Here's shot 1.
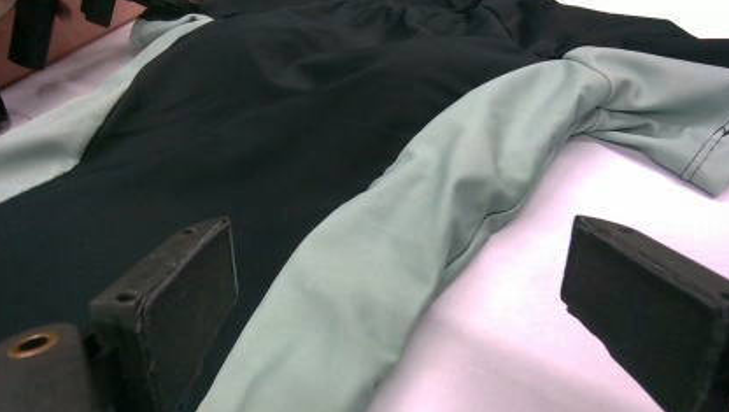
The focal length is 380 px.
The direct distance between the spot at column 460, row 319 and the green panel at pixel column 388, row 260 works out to 3cm.
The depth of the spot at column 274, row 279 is 16cm.
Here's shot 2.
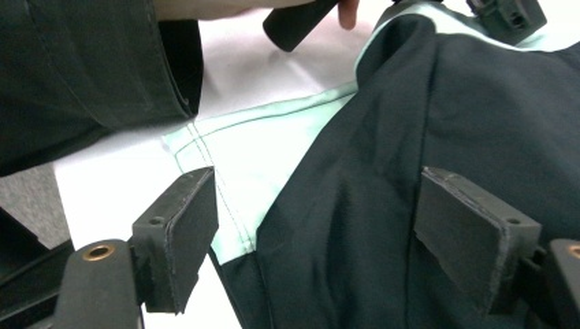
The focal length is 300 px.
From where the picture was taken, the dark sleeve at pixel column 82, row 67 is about 11cm away.
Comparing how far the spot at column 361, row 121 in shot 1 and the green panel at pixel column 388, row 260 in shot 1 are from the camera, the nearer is the green panel at pixel column 388, row 260 in shot 1.
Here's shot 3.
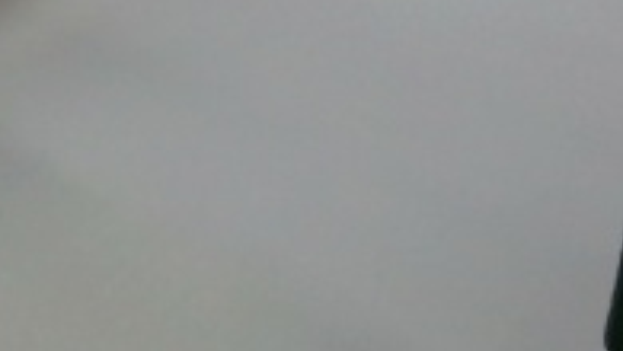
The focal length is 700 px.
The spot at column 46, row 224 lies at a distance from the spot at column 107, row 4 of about 17cm.
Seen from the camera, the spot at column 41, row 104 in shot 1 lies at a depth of 31cm.
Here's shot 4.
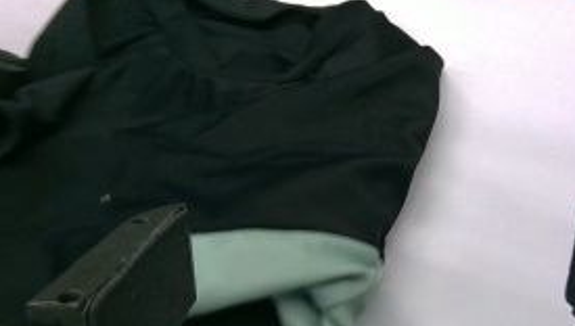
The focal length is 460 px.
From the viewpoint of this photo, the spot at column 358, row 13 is 25cm away.
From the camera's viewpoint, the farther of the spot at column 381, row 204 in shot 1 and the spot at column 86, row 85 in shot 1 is the spot at column 86, row 85 in shot 1.
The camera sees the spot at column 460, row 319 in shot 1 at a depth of 14cm.
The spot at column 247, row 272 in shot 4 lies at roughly 15cm from the camera.
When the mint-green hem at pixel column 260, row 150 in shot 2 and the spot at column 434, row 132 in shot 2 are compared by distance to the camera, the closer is the spot at column 434, row 132 in shot 2.
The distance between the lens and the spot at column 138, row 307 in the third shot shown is 23cm.
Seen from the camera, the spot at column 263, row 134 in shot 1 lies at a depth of 20cm.
